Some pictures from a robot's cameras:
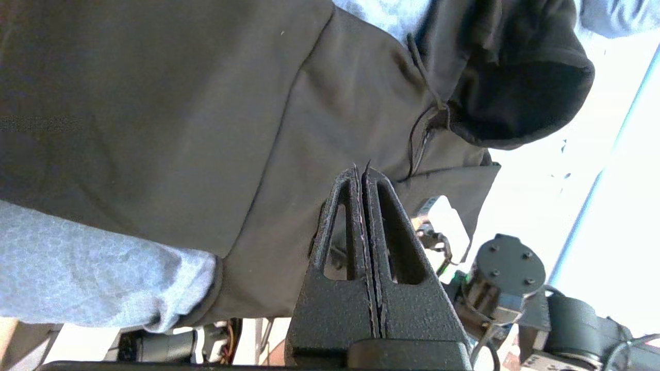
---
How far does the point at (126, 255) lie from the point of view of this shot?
242 millimeters
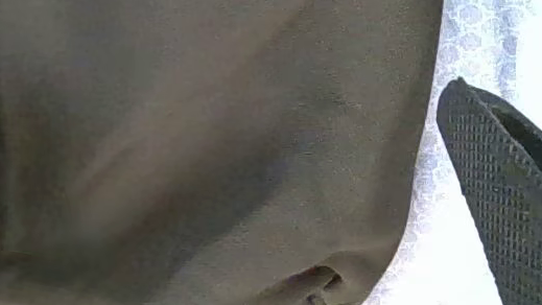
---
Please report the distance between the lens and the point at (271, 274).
262 millimeters
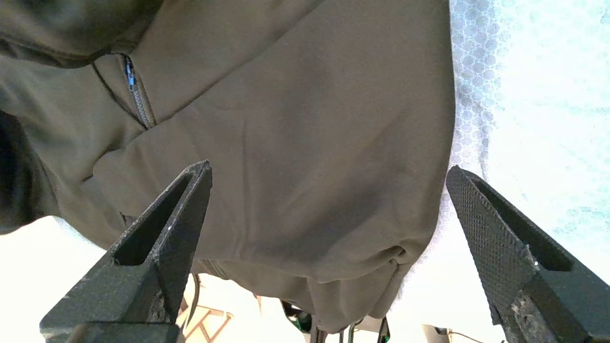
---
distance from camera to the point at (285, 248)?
292 millimeters
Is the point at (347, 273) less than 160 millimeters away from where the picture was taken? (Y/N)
N
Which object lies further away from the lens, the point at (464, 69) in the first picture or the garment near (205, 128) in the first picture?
the point at (464, 69) in the first picture
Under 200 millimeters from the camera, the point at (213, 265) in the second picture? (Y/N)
N
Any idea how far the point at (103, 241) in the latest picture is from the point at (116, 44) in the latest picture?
346 millimeters
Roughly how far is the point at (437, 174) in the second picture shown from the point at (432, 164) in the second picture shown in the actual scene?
5 millimeters
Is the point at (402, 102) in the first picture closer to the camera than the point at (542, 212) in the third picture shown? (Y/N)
N
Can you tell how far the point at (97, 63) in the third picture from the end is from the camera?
197 millimeters
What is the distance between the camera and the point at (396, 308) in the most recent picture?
312 millimeters
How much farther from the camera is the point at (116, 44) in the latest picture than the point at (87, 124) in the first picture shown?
69 millimeters
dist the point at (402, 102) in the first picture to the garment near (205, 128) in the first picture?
224 millimeters
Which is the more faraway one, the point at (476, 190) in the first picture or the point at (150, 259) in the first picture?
the point at (476, 190) in the first picture
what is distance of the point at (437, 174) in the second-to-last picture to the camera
258 millimeters
